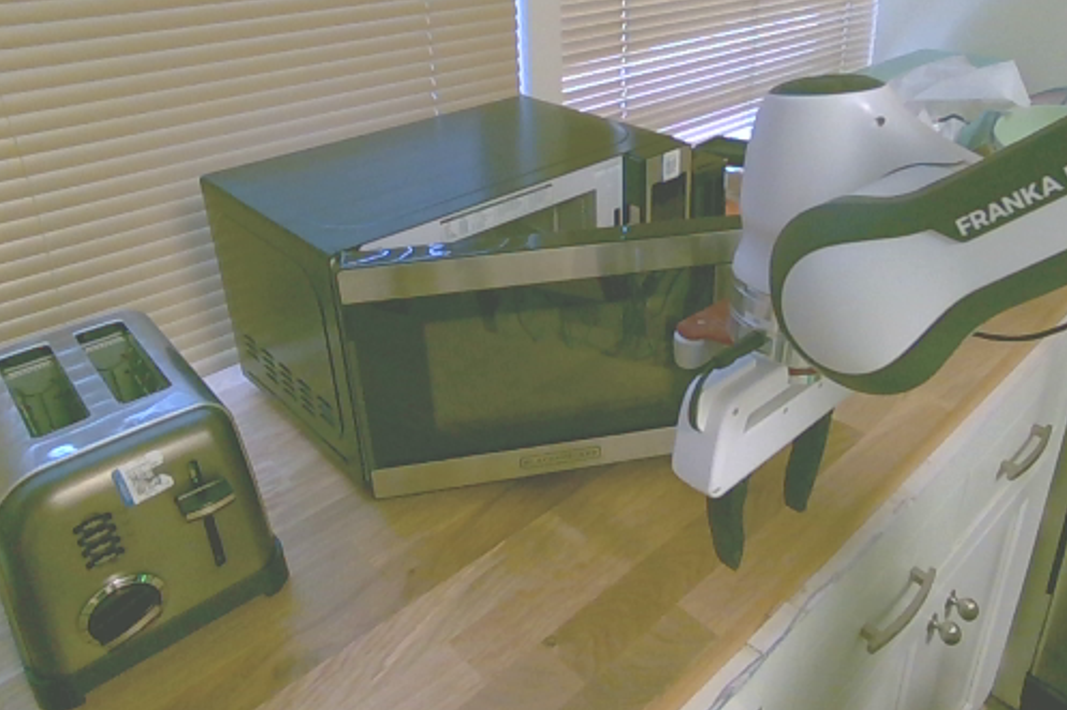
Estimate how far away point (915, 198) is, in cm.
38.0
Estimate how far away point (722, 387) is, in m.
0.524
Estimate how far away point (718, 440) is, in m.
0.520
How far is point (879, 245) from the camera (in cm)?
38.6
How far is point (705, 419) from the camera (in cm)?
52.3
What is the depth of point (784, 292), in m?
0.421
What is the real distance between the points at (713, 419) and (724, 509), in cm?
10.5
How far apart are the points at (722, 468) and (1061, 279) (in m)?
0.249
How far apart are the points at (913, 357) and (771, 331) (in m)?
0.152
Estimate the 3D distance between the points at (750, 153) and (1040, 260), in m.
0.204
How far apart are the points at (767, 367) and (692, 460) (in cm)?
7.5
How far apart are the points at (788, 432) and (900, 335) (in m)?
0.217
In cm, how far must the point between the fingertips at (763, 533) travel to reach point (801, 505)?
4.1
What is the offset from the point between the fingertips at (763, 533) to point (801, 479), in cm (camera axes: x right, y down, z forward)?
3.2, -3.8, 1.1
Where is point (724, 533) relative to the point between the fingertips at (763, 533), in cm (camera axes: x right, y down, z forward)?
-3.6, -1.7, -4.8
